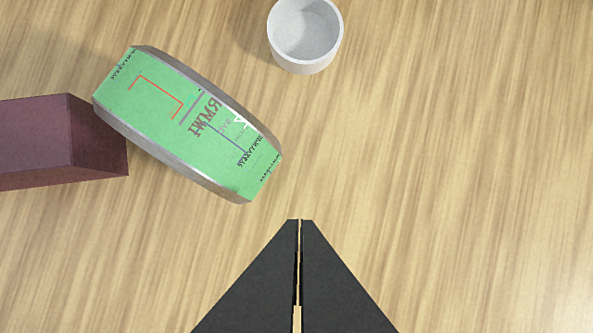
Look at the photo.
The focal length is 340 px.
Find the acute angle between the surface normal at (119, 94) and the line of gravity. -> ~25 deg
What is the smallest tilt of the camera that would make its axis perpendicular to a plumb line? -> ~84 deg
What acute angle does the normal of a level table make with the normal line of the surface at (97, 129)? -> ~90 deg
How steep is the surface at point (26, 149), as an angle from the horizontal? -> ~0 deg
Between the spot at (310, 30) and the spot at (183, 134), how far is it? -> ~12.7 centimeters
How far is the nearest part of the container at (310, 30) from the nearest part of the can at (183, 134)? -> ~4.6 centimeters
